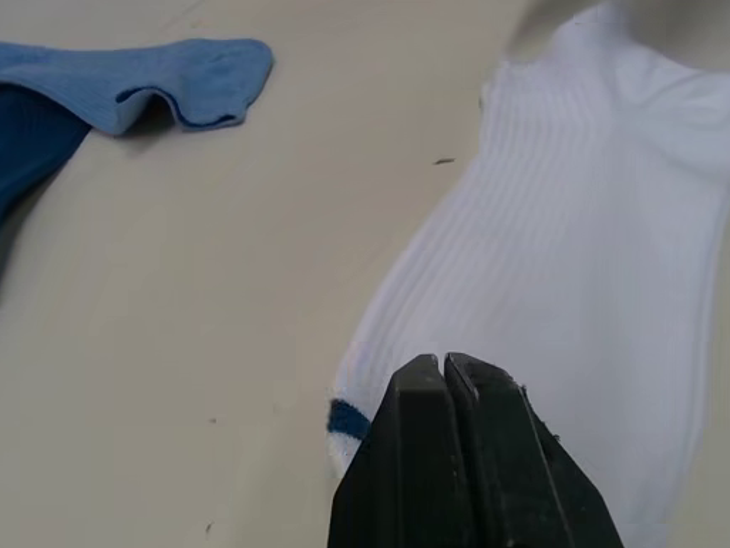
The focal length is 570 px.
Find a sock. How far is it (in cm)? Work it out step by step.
Position in the image: (527, 244)
Edge pixels: (427, 221), (711, 316)
Span in the image = √((711 − 427)² + (316 − 221)²) = 299 px
Real span ≈ 8.4 cm
Distance = focal length × real span / span in the image = 570 × 8.4 / 299 = 16.0 cm
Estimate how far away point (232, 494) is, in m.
0.134
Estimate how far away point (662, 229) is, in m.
0.160
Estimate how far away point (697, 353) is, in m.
0.137
